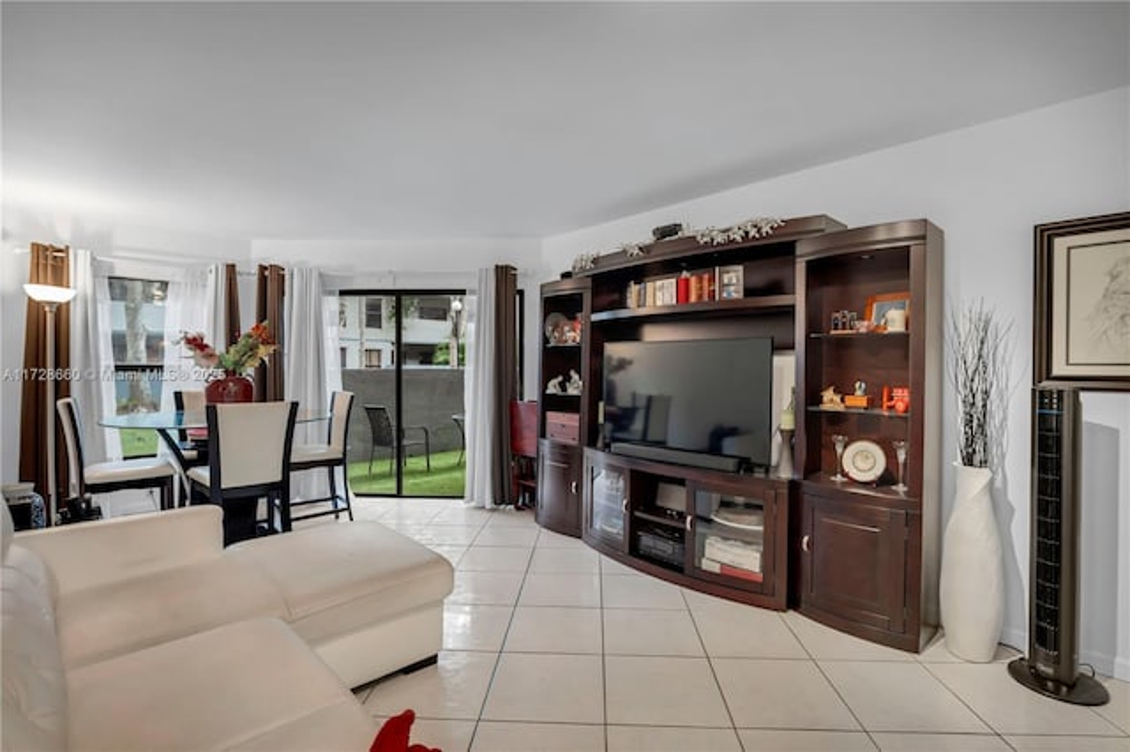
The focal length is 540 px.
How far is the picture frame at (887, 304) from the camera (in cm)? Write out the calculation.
Edge pixels: (864, 308), (907, 308)
Real size ≈ 22.5 cm
Size in pixels = 907 − 864 = 43 px
Distance from the camera = focal length × real size / size in pixels = 540 × 22.5 / 43 = 282.6 cm
